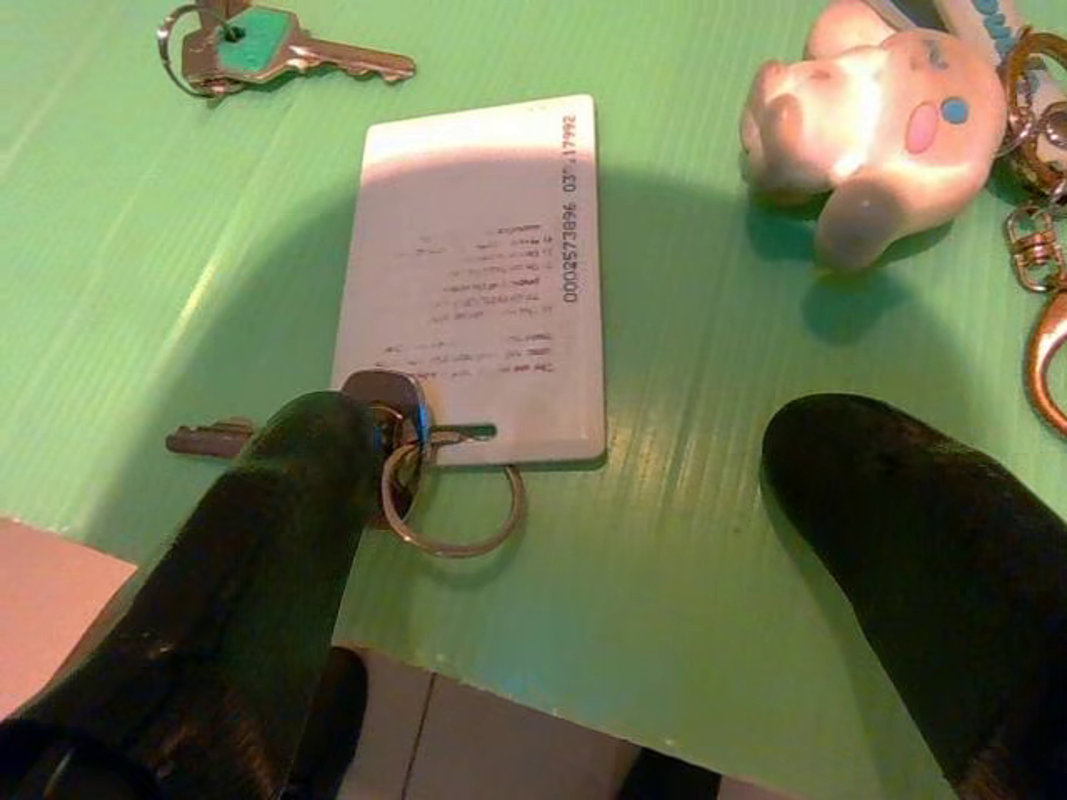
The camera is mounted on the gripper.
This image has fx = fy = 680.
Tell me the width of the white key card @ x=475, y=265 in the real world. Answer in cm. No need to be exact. 5 cm
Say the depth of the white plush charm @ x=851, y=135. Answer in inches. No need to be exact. 4 in
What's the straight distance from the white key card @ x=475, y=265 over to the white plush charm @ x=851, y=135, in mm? 65 mm
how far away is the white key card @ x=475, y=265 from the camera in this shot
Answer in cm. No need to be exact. 12 cm
